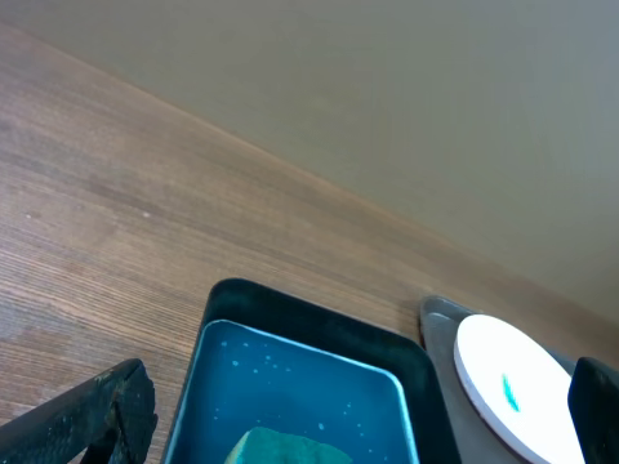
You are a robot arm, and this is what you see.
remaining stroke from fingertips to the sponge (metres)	0.081
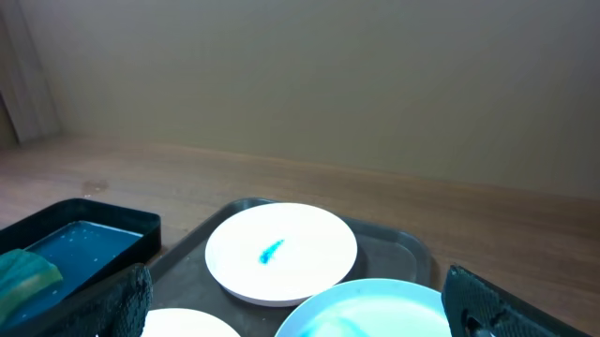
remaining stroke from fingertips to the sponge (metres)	0.176
